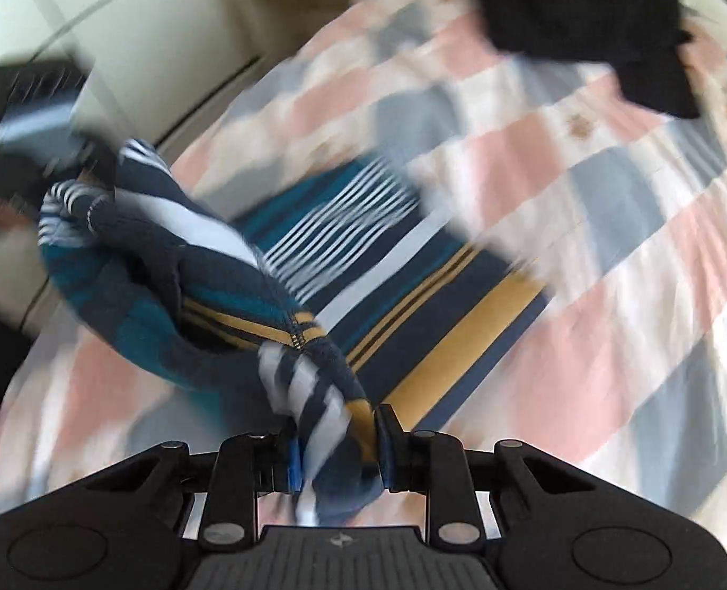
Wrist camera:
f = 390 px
Check whether the distance from the camera to pixel (433, 251) is below 720 millimeters. Answer yes or no.
=> Yes
how far is pixel (494, 237) from pixel (303, 200) in real life
Tell me briefly.
=> The distance of pixel (303, 200) from pixel (494, 237) is about 185 millimeters.
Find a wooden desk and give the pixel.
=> The camera can't see the wooden desk from here.
